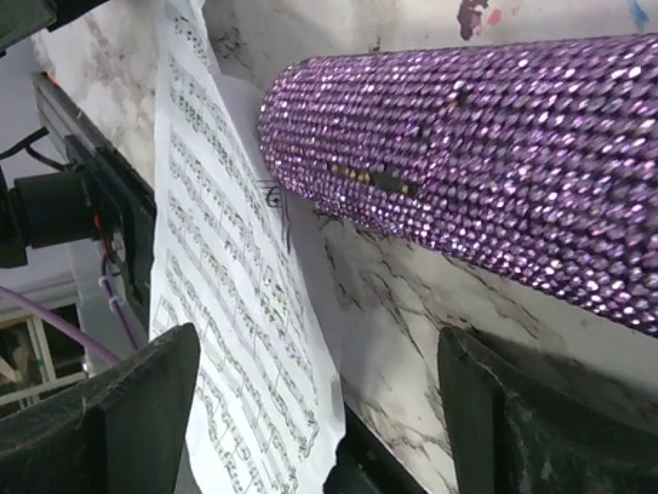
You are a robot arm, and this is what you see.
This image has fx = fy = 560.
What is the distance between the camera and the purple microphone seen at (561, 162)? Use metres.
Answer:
0.077 metres
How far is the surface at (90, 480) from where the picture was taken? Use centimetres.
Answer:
8.5 centimetres
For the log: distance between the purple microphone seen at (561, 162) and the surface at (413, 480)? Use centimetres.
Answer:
14.5 centimetres
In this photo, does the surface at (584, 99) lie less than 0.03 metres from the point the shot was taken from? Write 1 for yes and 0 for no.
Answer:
0
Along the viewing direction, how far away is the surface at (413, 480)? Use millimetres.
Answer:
189 millimetres
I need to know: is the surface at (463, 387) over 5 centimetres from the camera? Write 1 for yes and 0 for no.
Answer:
1
